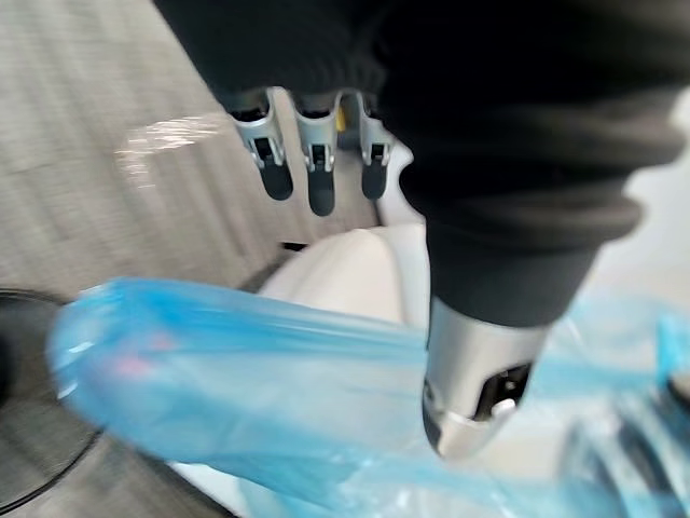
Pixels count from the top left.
depth of pixel (124, 451)
A. 618 mm
B. 1032 mm
A

which one closer to camera, pixel (43, 446) or pixel (139, 181)?
A. pixel (139, 181)
B. pixel (43, 446)
B

Give an estimate of the distance between pixel (112, 235) and pixel (232, 77).
A. 344 mm
B. 715 mm
B

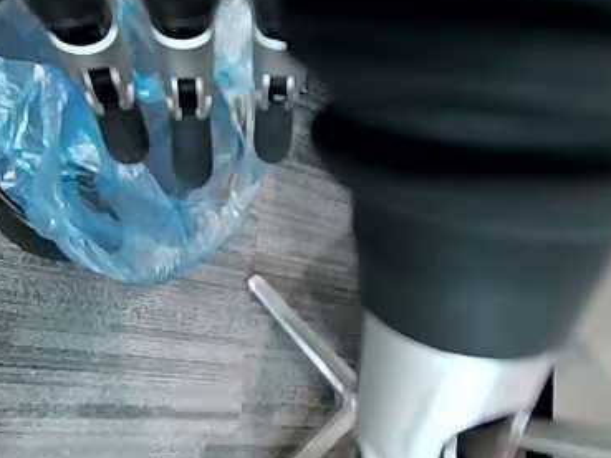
depth of pixel (572, 121)
A. 50 mm
B. 102 mm
A

which one closer to camera, pixel (80, 143) or pixel (351, 381)?
A. pixel (80, 143)
B. pixel (351, 381)
A

Give an estimate of the distance between pixel (572, 121) and pixel (436, 377).
A. 47 mm
B. 31 mm
B

